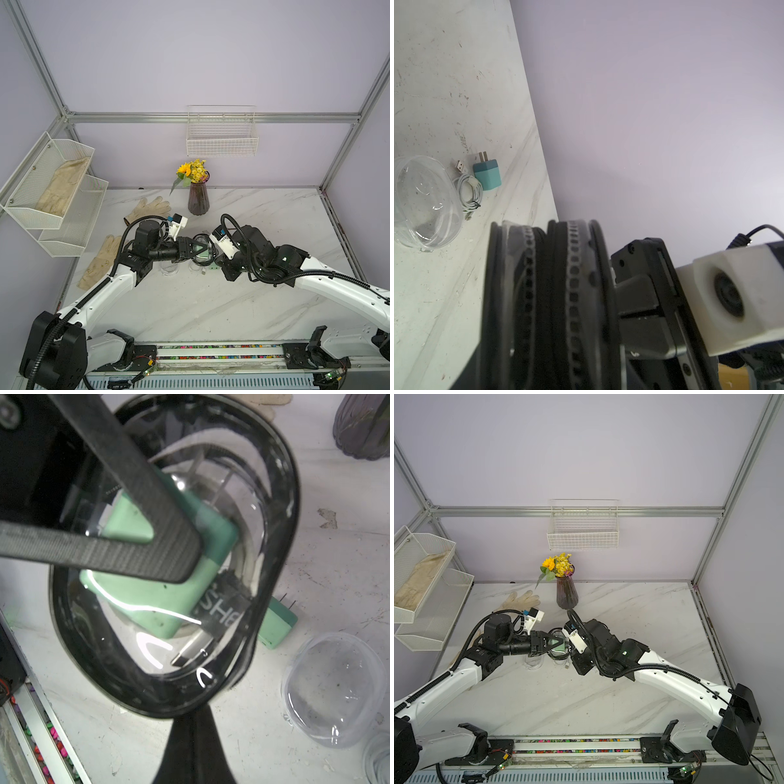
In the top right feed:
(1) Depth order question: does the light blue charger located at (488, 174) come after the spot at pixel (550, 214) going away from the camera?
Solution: no
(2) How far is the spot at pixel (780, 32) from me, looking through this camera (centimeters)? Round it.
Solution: It's 58 cm away.
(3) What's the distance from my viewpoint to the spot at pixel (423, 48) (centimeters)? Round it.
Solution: Estimated at 27 cm.
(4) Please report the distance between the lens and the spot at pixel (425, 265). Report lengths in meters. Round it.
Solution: It's 0.24 m away.
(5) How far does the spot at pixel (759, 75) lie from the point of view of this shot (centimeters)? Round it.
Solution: Somewhere near 61 cm.
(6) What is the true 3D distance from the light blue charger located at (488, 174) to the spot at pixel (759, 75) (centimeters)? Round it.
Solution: Roughly 67 cm.
